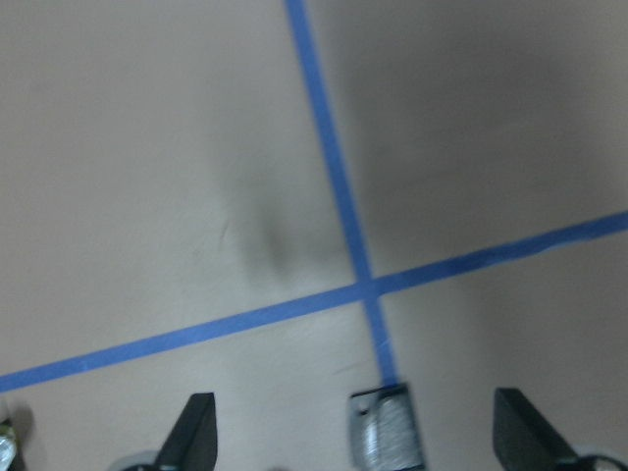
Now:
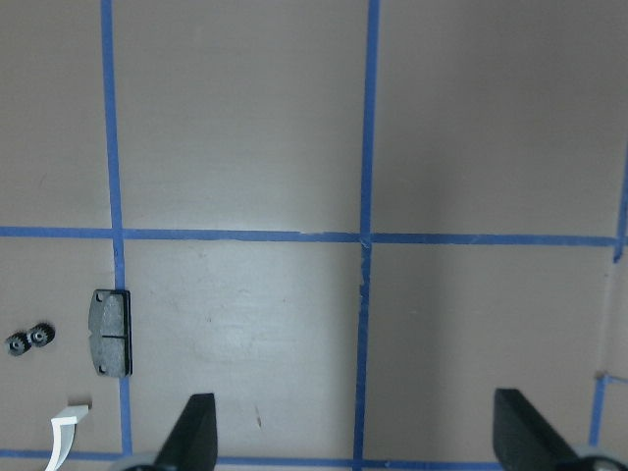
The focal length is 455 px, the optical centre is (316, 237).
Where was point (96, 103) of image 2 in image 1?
[285, 80]
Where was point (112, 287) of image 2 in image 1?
[377, 383]
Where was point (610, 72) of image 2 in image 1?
out of view
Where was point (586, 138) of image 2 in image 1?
out of view
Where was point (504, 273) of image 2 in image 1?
out of view
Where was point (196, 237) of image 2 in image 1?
[505, 260]
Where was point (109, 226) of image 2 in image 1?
[351, 281]
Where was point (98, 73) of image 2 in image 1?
[277, 27]
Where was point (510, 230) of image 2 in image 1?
out of view
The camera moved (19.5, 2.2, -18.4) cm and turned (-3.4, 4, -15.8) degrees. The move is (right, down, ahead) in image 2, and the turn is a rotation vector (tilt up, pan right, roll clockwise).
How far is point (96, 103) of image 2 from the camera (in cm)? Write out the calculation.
Same point in image 1: (285, 80)
Lens distortion: small
Without the rotation = (285, 80) rotated by (3.4, -4, 15.8) degrees = (301, 42)
Disparity in x = 301 - 96 = 205 px
Pixels from centre = 301 - 316 = -15 px
Depth = (focal length * move right - pixels from centre * move ahead) / disparity = (455 * 19.5 - (-15) * (-18.4)) / 205 = (8872.5 - 276) / 205 = 8596.5 / 205 = 41.9 cm
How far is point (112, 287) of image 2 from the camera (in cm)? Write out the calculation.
Same point in image 1: (377, 383)
Lens distortion: small
Without the rotation = (377, 383) rotated by (3.4, -4, 15.8) degrees = (307, 360)
Disparity in x = 307 - 112 = 195 px
Pixels from centre = 307 - 316 = -9 px
Depth = (focal length * move right - pixels from centre * move ahead) / disparity = (455 * 19.5 - (-9) * (-18.4)) / 195 = (8872.5 - 165.6) / 195 = 8706.9 / 195 = 44.7 cm
